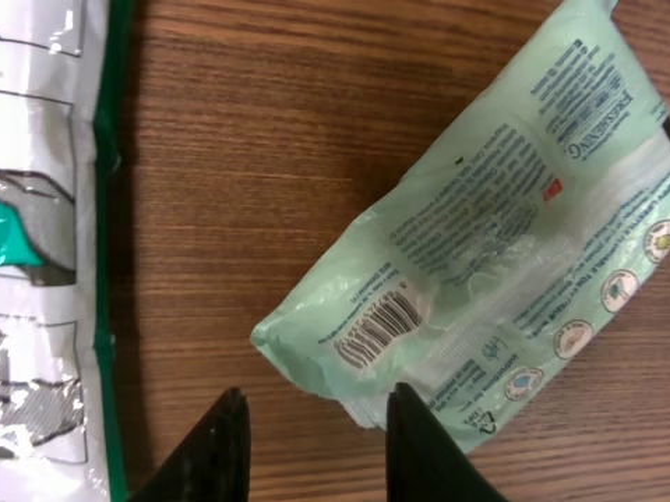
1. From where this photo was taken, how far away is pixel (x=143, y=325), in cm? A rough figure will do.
12 cm
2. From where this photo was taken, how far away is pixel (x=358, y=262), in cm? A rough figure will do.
11 cm
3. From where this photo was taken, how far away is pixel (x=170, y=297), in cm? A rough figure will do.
12 cm
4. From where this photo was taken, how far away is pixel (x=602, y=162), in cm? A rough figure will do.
12 cm
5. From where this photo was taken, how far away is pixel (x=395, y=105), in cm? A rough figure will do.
13 cm
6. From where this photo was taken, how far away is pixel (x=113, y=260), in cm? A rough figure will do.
12 cm
